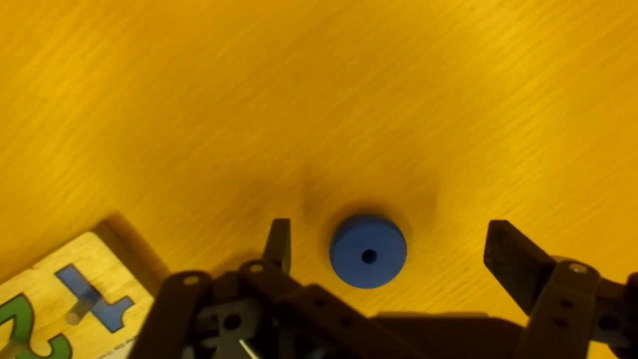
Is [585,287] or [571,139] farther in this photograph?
[571,139]

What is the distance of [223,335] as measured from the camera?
113 mm

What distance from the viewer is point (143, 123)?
161 millimetres

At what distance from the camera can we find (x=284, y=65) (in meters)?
0.16

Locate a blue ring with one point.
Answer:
(369, 273)

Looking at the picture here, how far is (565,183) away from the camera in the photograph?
187 millimetres

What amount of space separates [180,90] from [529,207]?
0.589 feet

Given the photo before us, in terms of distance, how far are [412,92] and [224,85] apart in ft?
0.28

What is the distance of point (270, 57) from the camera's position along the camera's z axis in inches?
6.19

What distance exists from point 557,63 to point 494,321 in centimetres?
13.3

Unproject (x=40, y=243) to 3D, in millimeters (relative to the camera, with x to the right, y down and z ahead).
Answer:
(-133, 29, 173)

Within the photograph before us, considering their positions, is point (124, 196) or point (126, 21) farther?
point (124, 196)

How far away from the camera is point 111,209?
17.1cm

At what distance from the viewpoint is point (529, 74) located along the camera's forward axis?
169 mm

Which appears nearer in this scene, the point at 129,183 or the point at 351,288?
the point at 129,183

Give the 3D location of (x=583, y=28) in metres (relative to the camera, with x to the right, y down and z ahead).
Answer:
(0.119, -0.069, 0.165)

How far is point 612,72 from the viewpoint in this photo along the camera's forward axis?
172 mm
